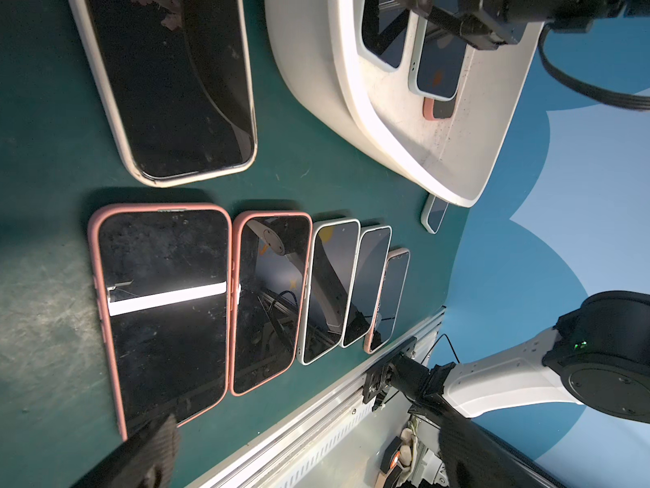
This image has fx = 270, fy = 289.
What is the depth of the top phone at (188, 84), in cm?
13.6
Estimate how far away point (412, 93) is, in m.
0.299
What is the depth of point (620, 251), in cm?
54.2
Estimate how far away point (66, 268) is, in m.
0.130
